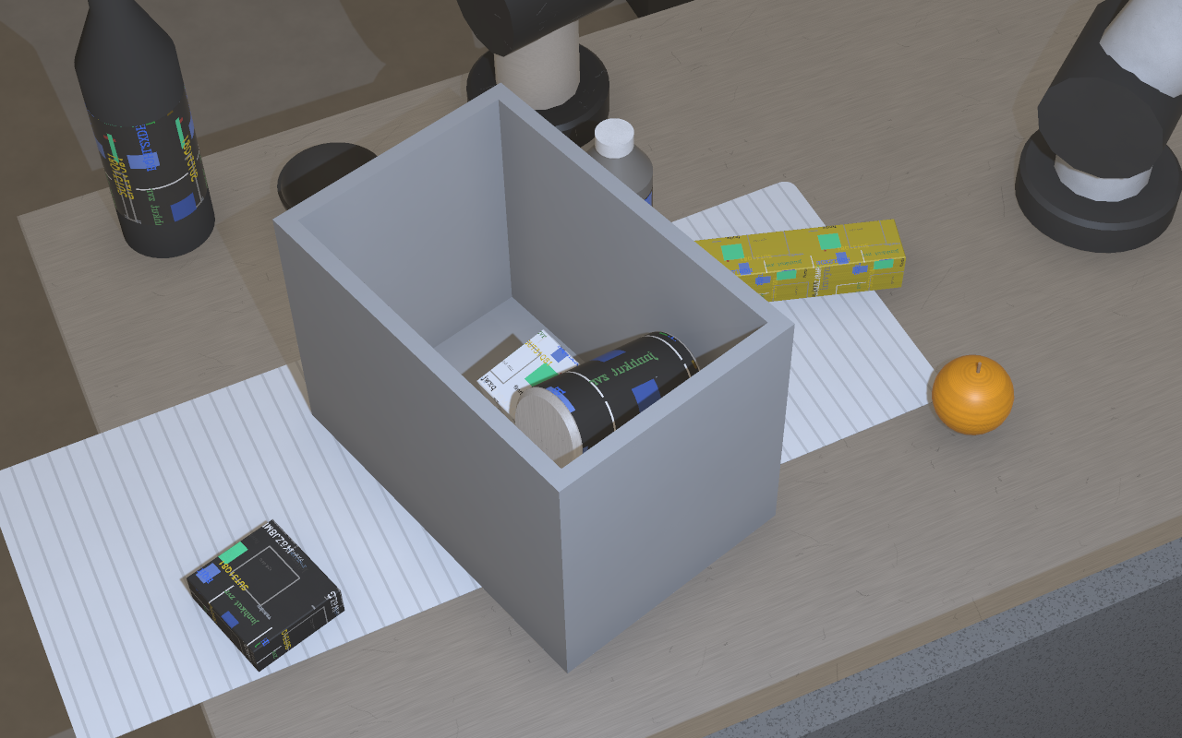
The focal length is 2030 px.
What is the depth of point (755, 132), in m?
1.73
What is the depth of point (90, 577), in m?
1.46
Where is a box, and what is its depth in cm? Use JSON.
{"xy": [814, 259], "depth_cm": 158.7}
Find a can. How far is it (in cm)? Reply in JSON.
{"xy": [602, 395], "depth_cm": 134.0}
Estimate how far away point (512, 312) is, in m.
1.60
